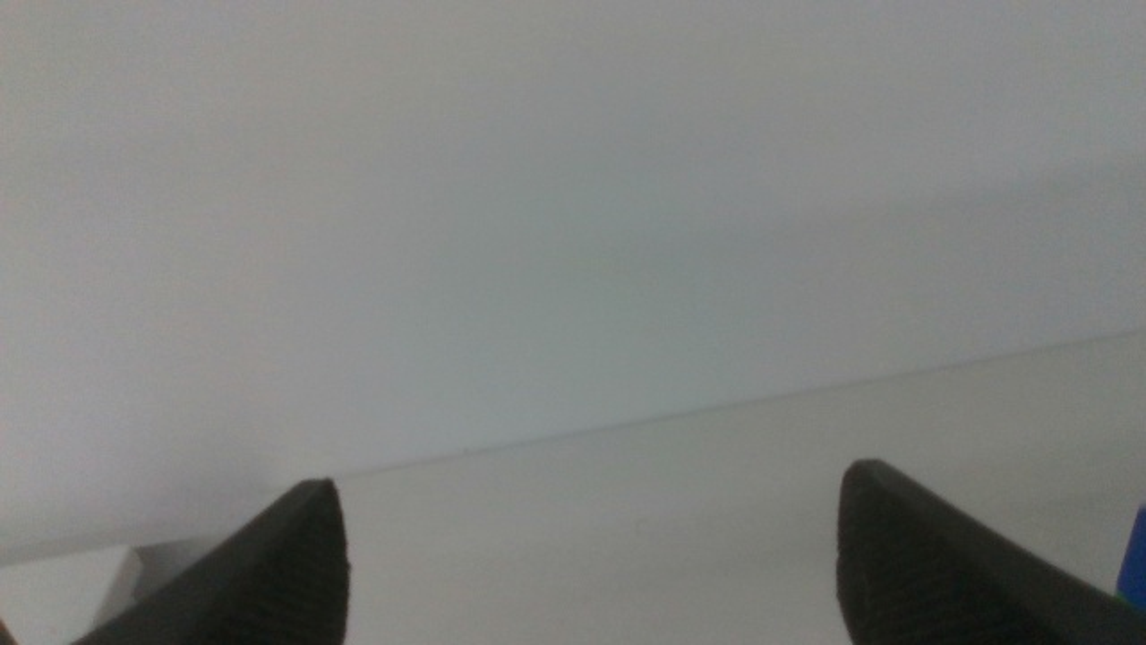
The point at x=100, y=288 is 209 mm above the table.
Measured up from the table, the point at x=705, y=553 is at 0 mm.
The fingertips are 344 mm off the table.
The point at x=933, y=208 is 151 mm above the table.
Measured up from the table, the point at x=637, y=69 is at 296 mm.
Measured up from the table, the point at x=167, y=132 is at 310 mm.
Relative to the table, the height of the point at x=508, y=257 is 176 mm.
